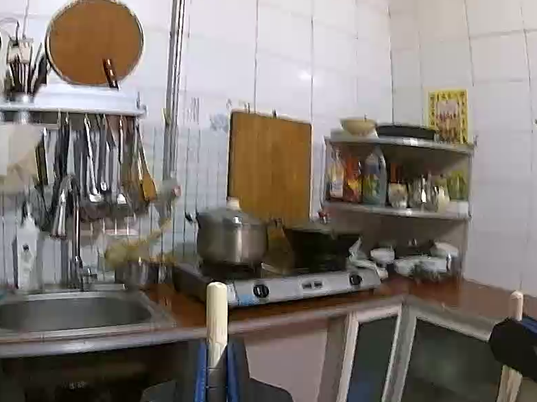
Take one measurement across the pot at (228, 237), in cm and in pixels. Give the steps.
True size ≈ 22.3 cm
Edges: (197, 231), (267, 231)
Size in pixels = 267 - 197 = 70 px
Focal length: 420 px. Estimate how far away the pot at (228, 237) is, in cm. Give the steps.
Depth = focal length × true size / size in pixels = 420 × 22.3 / 70 = 133.8 cm
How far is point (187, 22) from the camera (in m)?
1.531
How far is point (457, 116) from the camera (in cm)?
180.2
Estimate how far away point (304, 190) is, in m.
1.884
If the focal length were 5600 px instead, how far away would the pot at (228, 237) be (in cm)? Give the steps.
Depth = focal length × true size / size in pixels = 5600 × 22.3 / 70 = 1784.0 cm
